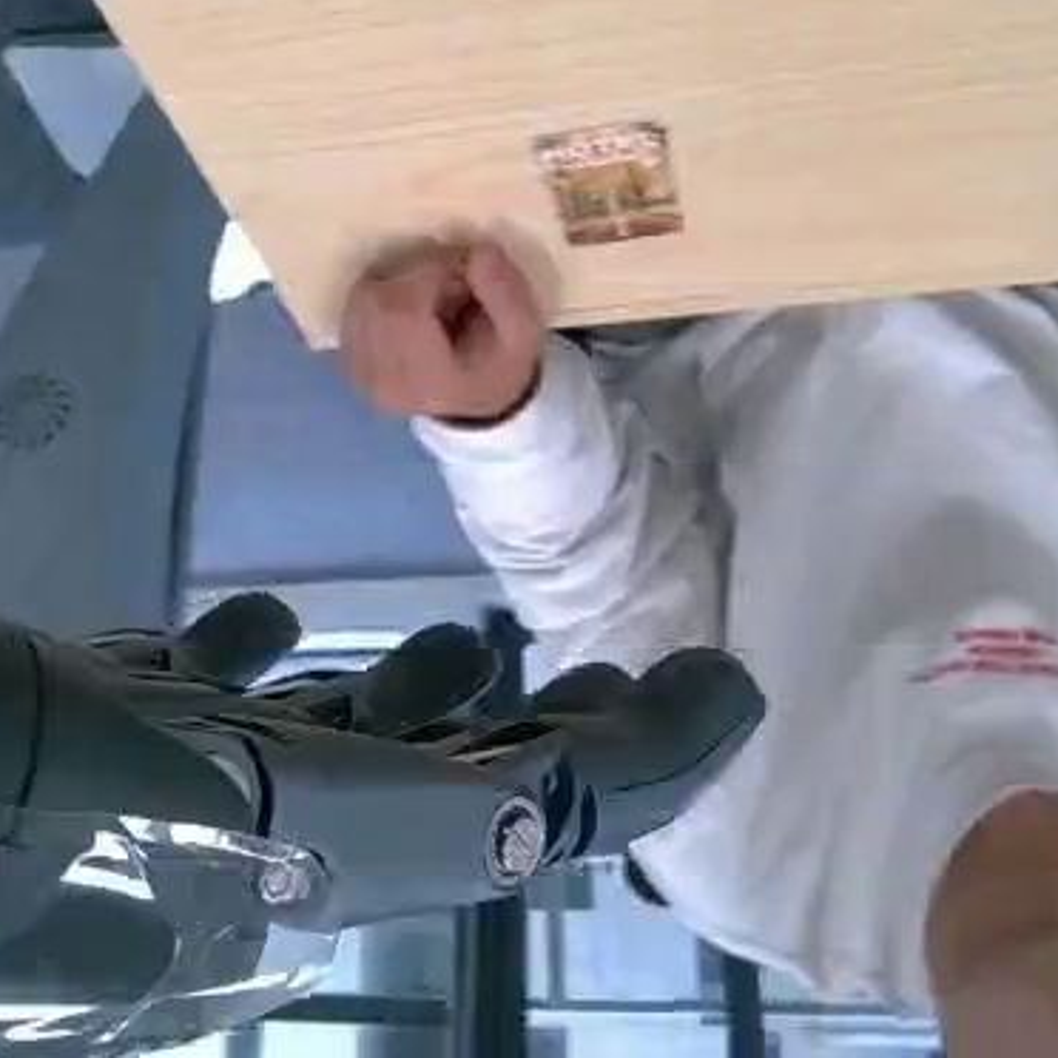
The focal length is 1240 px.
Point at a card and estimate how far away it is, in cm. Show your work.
Position in the image: (607, 177)
Edges: (549, 196), (671, 171)
Span in pixels = √((671 - 549)² + (196 - 171)²) = 125 px
Actual span ≈ 5.4 cm
Depth = focal length × actual span / span in pixels = 1240 × 5.4 / 125 = 53.6 cm
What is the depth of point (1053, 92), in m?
0.481
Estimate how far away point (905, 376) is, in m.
0.881
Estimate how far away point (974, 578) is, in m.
0.833
